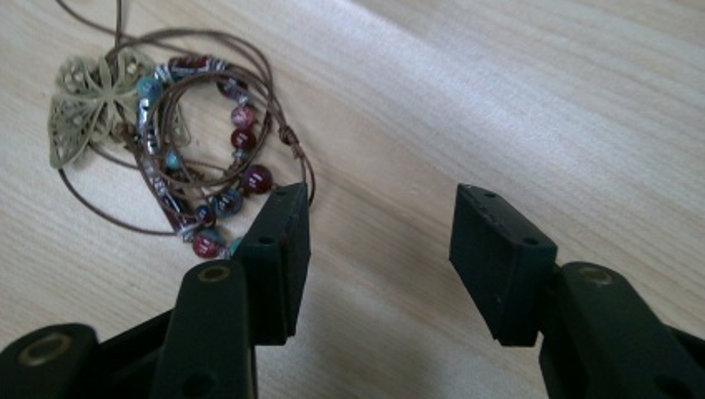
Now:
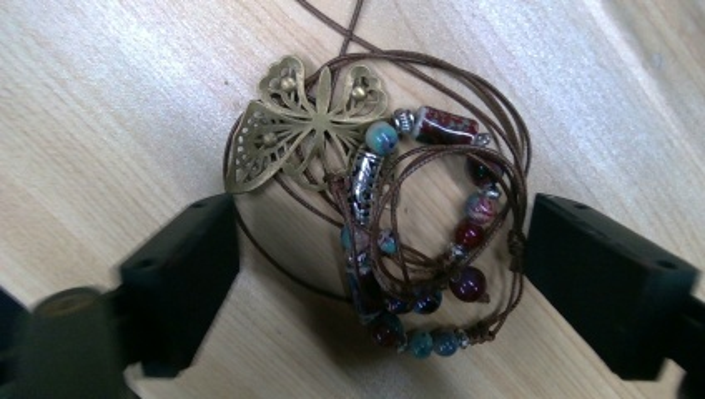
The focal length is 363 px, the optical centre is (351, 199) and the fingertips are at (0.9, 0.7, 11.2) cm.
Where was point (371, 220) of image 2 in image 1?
[158, 148]
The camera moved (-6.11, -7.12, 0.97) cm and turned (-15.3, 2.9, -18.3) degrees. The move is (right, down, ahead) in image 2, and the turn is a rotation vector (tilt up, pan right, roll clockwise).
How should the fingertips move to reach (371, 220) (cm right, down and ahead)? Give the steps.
Same point in image 1: (158, 148)
Lens distortion: small
With the camera's turn undone = (158, 148) rotated by (15.3, -2.9, 18.3) degrees = (158, -31)
Parallax in y = -31 − 220 = -251 px
Pixels from centre = -31 − 199 = -230 px
Depth = (focal length × move down − pixels from centre × move ahead) / parallax = (363 × (-7.12) − (-230) × 0.97) / (-251) = (-2584.56 − (-223.1)) / (-251) = -2361.46 / (-251) = 9.4 cm
Right of the camera = (x − centre x) × depth / focal length = (371 − 351) × 9.4 / 363 = 0.5 cm
Down from the camera = (y − centre y) × depth / focal length = (220 − 199) × 9.4 / 363 = 0.5 cm
Offset = (right, down, depth) − fingertips = (0.5, 0.5, 9.4) − (0.9, 0.7, 11.2) = (-0.4, -0.2, -1.8) cm
Would closing now pinch that exact spot? yes
